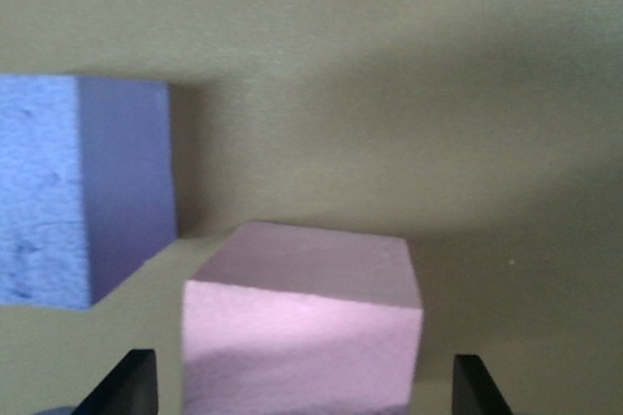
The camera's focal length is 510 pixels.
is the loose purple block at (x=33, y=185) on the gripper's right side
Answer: no
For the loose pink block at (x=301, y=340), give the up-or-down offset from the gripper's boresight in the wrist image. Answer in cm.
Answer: up by 2.8
